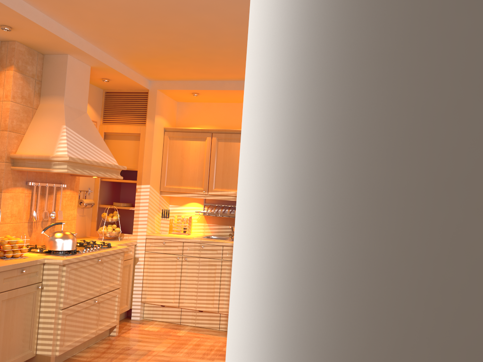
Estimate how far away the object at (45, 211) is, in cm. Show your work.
Edge pixels: (46, 185), (46, 220)
Real size ≈ 32.1 cm
Size in pixels = 220 - 185 = 35 px
Focal length ≈ 420 px
Distance = focal length × real size / size in pixels = 420 × 32.1 / 35 = 385.2 cm
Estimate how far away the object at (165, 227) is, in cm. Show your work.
Edge pixels: (165, 218), (164, 234)
Real size ≈ 18.7 cm
Size in pixels = √((165 - 164)² + (234 - 218)²) = 16 px
Distance = focal length × real size / size in pixels = 420 × 18.7 / 16 = 490.9 cm
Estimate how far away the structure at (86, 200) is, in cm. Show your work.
Edge pixels: (89, 188), (89, 207)
Real size ≈ 21.8 cm
Size in pixels = 207 - 188 = 19 px
Distance = focal length × real size / size in pixels = 420 × 21.8 / 19 = 481.9 cm
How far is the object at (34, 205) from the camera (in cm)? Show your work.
Edge pixels: (34, 184), (34, 221)
Real size ≈ 32.8 cm
Size in pixels = 221 - 184 = 37 px
Distance = focal length × real size / size in pixels = 420 × 32.8 / 37 = 372.3 cm
